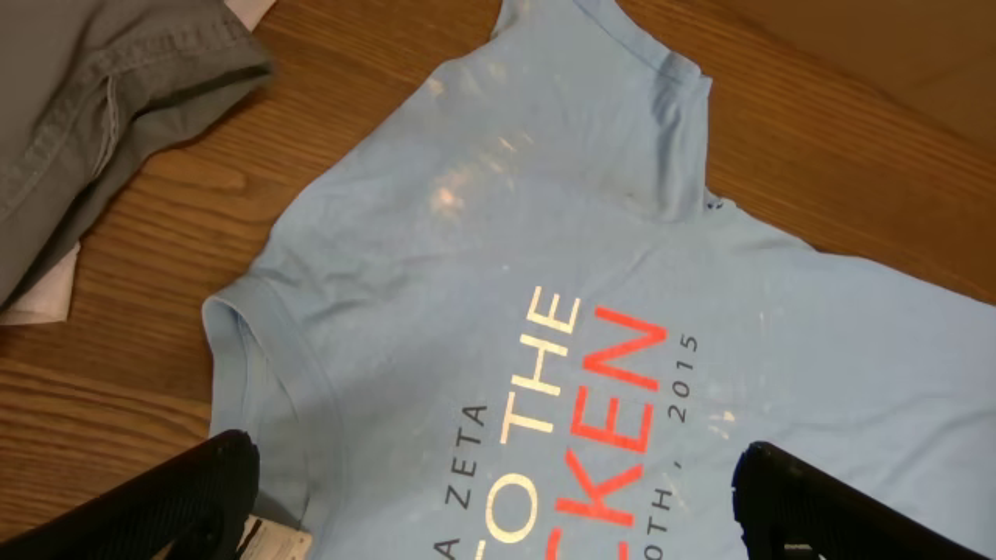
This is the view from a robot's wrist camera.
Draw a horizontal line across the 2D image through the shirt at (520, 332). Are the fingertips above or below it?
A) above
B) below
B
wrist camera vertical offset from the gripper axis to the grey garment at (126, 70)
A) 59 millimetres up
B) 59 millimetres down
A
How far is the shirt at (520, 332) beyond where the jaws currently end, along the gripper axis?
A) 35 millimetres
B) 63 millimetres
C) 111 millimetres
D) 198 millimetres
D
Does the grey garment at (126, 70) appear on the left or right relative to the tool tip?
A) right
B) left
B
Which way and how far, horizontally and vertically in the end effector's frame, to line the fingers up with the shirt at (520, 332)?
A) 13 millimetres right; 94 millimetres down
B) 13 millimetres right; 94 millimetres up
A
